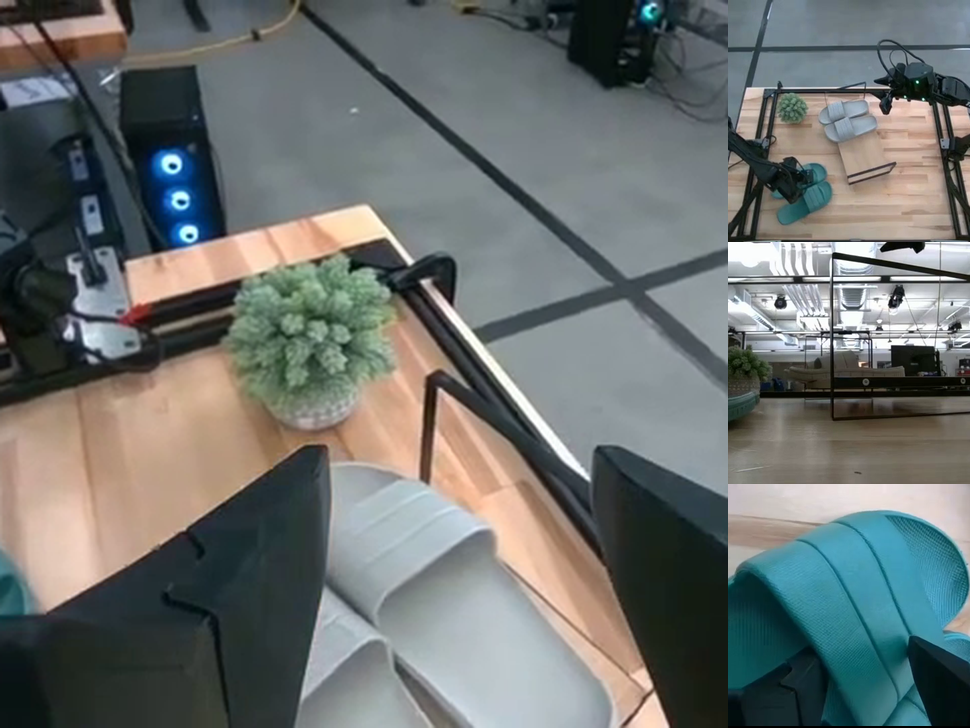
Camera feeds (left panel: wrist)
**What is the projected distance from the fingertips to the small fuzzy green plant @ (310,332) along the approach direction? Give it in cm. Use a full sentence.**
The approach depth from the fingertips to the small fuzzy green plant @ (310,332) is about 40 cm.

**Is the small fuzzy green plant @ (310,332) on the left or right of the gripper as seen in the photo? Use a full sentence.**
Aligning the TCP with the small fuzzy green plant @ (310,332) requires a shift to the left.

